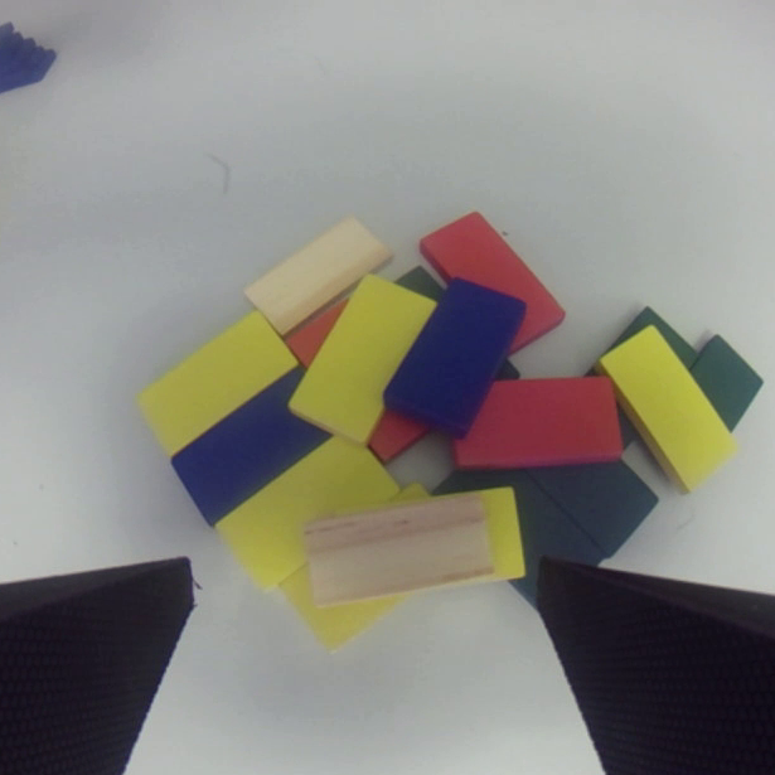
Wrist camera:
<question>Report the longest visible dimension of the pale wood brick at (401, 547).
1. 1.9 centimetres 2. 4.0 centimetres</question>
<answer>2</answer>
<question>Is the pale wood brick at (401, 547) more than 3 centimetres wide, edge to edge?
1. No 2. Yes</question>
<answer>1</answer>
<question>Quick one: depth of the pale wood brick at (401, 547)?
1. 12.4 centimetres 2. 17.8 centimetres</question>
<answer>1</answer>
